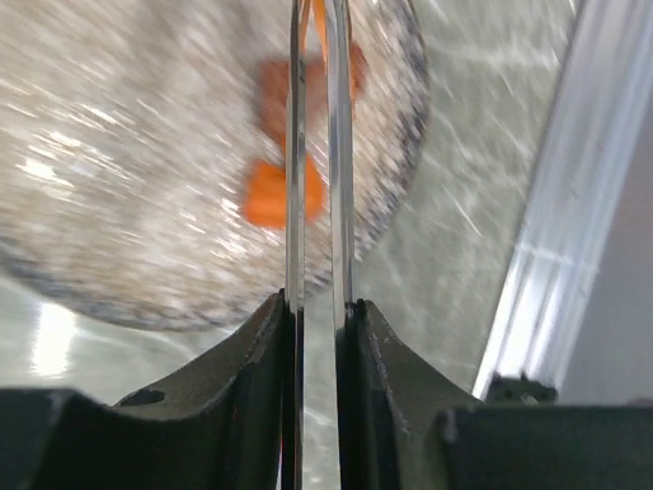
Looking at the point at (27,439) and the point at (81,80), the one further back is the point at (81,80).
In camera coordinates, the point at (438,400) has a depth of 7.5 cm.
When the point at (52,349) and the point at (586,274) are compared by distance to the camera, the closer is the point at (52,349).
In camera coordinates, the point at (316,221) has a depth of 31.7 cm.
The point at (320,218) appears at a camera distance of 31.7 cm.
